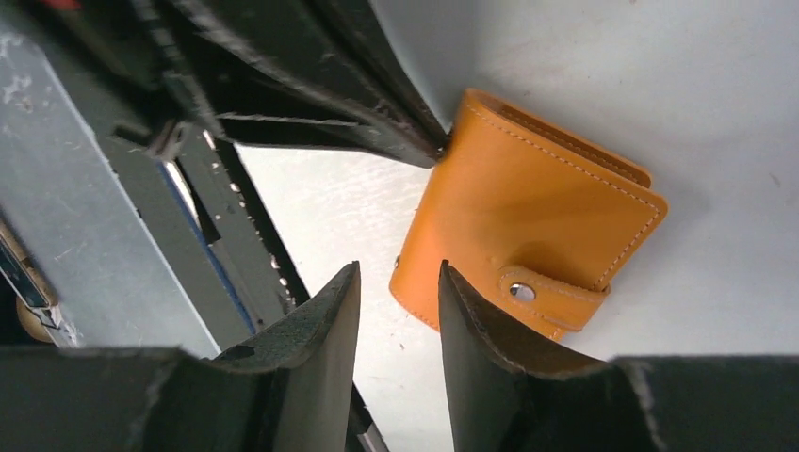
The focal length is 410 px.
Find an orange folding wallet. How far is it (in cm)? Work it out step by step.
Pixel: (539, 212)
Edges: (424, 194), (608, 280)
Span in pixels = sqrt((608 - 424)**2 + (280 - 194)**2) = 203 px
True span ~ 7.6 cm
Depth = focal length * true span / span in pixels = 410 * 7.6 / 203 = 15.3 cm
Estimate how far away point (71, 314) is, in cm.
49.7
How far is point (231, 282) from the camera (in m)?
0.29
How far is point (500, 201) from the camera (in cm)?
14.8
